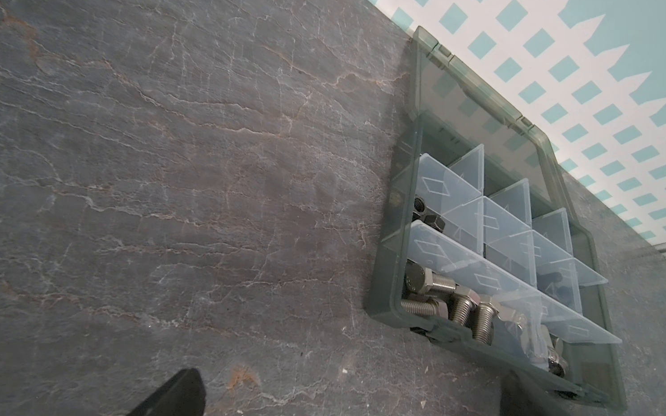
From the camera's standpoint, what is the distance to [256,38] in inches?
11.76

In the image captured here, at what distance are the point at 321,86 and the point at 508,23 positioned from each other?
1.042 feet

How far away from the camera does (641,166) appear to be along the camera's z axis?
21.05 inches

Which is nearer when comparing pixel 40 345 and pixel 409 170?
pixel 40 345

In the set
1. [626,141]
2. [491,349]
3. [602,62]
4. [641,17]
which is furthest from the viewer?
[626,141]

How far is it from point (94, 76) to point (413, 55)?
0.35m

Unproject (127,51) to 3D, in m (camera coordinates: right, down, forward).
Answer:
(-0.153, -0.109, 0.235)

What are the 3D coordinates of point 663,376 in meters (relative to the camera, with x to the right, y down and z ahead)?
(0.523, 0.249, 0.437)

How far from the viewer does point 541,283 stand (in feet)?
1.11

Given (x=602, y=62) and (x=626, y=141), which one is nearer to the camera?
(x=602, y=62)

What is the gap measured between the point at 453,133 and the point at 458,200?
0.229ft

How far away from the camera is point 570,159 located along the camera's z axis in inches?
22.15

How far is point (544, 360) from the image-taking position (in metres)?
0.24

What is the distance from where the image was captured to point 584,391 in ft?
0.86

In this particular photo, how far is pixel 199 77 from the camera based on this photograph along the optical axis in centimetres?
25.5

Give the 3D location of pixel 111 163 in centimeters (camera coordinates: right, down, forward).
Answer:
(-14.3, -2.7, 20.2)

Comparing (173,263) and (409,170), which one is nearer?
(173,263)

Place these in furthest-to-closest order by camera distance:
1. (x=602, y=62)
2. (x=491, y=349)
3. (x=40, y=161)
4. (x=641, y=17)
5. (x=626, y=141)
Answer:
(x=626, y=141), (x=602, y=62), (x=641, y=17), (x=491, y=349), (x=40, y=161)

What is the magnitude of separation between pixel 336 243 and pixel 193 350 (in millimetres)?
126

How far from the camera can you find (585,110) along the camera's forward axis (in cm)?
48.8

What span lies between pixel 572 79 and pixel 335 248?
1.579 feet

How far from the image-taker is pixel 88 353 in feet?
0.54

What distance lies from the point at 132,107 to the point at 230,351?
0.569 feet
